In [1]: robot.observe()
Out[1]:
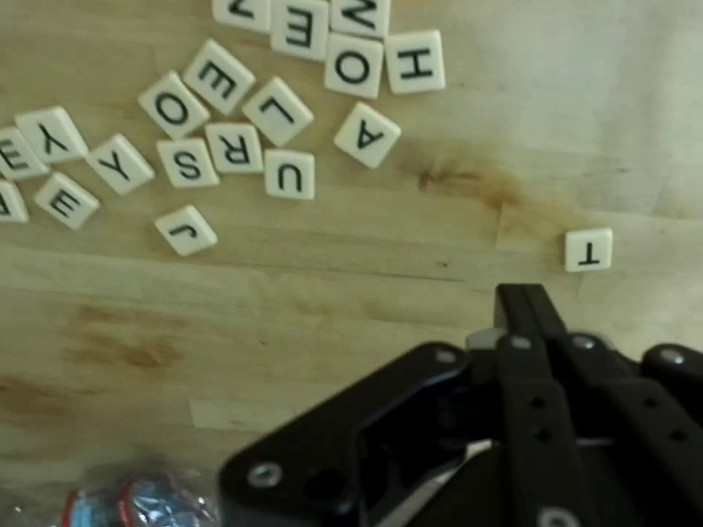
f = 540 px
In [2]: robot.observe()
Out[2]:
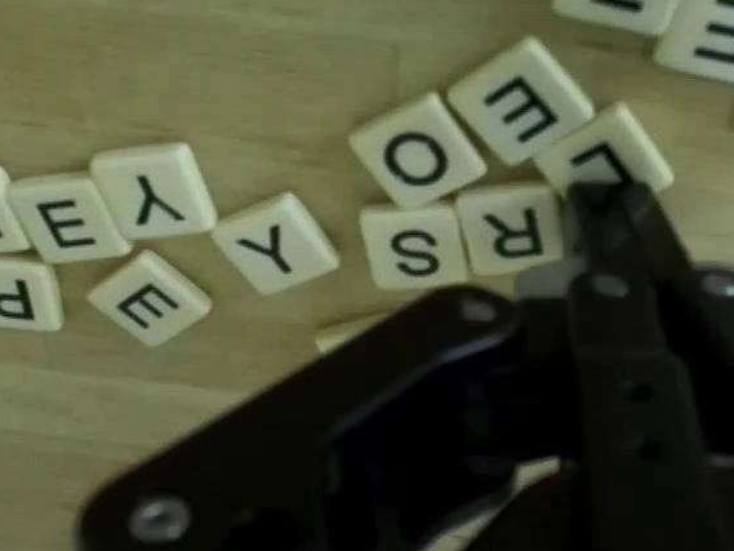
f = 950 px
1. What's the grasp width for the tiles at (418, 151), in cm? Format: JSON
{"value_cm": 1.9}
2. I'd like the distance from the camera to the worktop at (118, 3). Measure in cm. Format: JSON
{"value_cm": 15.9}
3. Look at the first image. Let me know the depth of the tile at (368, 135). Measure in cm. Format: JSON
{"value_cm": 19.8}
